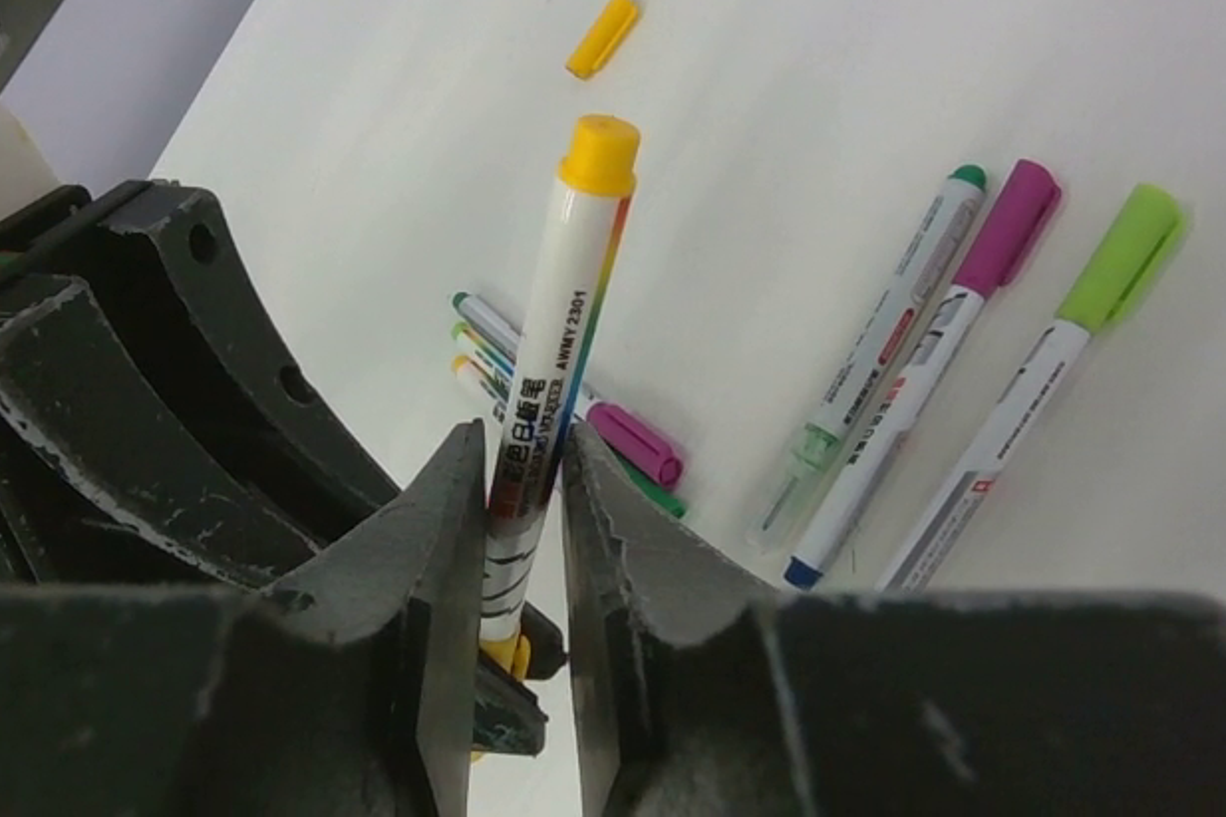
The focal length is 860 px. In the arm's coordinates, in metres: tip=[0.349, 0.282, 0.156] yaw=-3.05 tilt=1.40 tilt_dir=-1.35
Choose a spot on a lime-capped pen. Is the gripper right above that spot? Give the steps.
Lime-capped pen: pixel (1145, 231)
Where the gripper would land: (816, 578)
Gap right in the picture ≈ 0.104 m
Gap up in the picture ≈ 0.074 m
Picture right, in the arm's axes = (cos(yaw), sin(yaw)) = (cos(-3.05), sin(-3.05)) = (-0.996, -0.091)
Picture up, in the arm's axes = (-sin(yaw), cos(yaw)) = (0.091, -0.996)
Move = gap right · picture right + gap up · picture up = 0.104 · (-0.996, -0.091) + 0.074 · (0.091, -0.996) = (-0.097, -0.083) m
Target = tip + move = (0.349, 0.282) + (-0.097, -0.083) = (0.252, 0.199) m
Distance to move = √((-0.097)² + (-0.083)²) = 0.128 m
Lined up (within 0.02 m)? 0.128 ≥ 0.02, so no
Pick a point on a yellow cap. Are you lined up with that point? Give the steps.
Yellow cap: pixel (595, 169)
Where the gripper would land: (816, 578)
Gap right in the picture ≈ 0.041 m, after correcting for the viewing angle (in raw pixels, the point is left of the landing spot)
Gap up in the picture ≈ 0.015 m
Picture right, in the arm's axes = (cos(yaw), sin(yaw)) = (cos(-3.05), sin(-3.05)) = (-0.996, -0.091)
Picture up, in the arm's axes = (-sin(yaw), cos(yaw)) = (0.091, -0.996)
Move = gap right · picture right + gap up · picture up = 0.041 · (-0.996, -0.091) + 0.015 · (0.091, -0.996) = (-0.039, -0.019) m
Target = tip + move = (0.349, 0.282) + (-0.039, -0.019) = (0.310, 0.263) m
Distance to move = √((-0.039)² + (-0.019)²) = 0.043 m
Lined up (within 0.02 m)? 0.043 ≥ 0.02, so no
